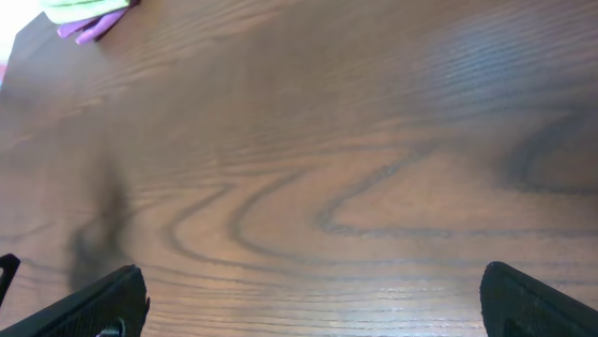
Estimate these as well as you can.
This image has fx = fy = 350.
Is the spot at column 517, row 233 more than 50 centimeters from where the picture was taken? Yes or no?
No

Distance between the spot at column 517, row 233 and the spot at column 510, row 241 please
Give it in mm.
6 millimeters

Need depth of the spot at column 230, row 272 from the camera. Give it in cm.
31.9 centimeters

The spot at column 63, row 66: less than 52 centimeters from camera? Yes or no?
No

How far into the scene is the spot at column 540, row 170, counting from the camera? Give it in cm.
20.4 centimeters

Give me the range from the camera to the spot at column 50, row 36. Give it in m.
0.750 meters

